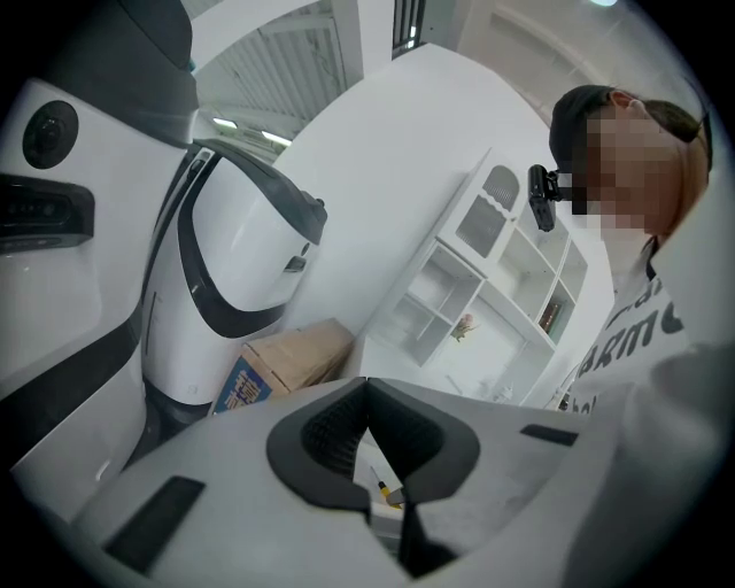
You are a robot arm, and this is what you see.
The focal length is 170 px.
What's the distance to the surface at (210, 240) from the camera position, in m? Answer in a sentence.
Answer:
Its depth is about 0.339 m.
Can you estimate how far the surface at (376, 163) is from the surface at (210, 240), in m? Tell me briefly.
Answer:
approx 0.981 m
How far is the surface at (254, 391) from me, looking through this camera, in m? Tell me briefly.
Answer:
0.315 m or so.
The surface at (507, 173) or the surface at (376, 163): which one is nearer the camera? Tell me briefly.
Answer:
The surface at (507, 173), by the look of it.
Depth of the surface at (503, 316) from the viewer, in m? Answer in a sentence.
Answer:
I'd estimate 0.899 m.
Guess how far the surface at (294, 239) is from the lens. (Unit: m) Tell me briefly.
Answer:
Roughly 0.501 m from the viewpoint.
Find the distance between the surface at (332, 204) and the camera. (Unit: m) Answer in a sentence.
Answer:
The camera is 0.938 m from the surface at (332, 204).
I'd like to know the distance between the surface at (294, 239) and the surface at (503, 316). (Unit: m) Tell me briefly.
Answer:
About 1.178 m, straight-line.
